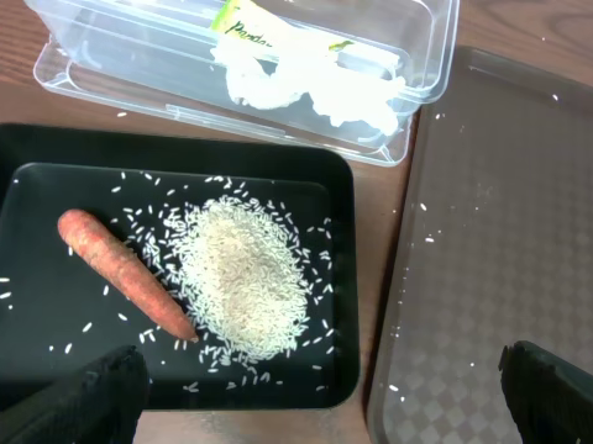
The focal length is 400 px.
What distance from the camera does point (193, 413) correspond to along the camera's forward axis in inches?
10.64

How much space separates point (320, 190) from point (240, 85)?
0.10 m

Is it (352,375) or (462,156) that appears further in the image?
(462,156)

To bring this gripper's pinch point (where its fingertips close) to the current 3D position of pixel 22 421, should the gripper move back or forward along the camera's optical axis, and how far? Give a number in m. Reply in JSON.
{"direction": "back", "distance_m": 0.032}

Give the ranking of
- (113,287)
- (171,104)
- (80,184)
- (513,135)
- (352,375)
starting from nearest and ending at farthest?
(352,375), (113,287), (80,184), (171,104), (513,135)

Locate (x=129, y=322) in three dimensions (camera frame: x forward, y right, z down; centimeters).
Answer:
(28.7, -11.6, 7.0)

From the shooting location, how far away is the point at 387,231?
0.34 m

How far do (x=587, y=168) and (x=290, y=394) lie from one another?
14.18 inches

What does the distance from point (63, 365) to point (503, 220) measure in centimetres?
36.3

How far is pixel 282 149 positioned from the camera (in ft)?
1.03

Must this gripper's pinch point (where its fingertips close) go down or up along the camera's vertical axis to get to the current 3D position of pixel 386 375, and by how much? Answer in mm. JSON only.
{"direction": "down", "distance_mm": 79}

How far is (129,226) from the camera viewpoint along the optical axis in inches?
12.22

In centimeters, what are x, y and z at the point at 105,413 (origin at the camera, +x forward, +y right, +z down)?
(8.5, -3.9, 4.0)

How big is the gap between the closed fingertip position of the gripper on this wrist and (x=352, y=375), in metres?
0.19

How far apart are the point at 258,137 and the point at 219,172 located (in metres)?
0.05

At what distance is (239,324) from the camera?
0.29m

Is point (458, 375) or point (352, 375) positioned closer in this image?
point (352, 375)

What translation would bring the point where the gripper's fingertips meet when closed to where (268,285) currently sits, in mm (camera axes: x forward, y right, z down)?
(206, -25, 13)

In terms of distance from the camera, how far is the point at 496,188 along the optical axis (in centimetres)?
36.2

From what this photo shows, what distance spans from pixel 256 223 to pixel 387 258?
11.0 cm

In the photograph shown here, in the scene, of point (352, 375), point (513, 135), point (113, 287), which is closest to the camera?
point (352, 375)

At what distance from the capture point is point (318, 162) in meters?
0.32

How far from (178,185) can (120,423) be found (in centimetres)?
25.3

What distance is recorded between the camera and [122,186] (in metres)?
0.32

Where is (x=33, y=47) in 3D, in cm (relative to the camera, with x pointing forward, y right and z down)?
(36.8, -23.2, -15.5)

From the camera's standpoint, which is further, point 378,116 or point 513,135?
point 513,135

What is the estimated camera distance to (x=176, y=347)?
282mm
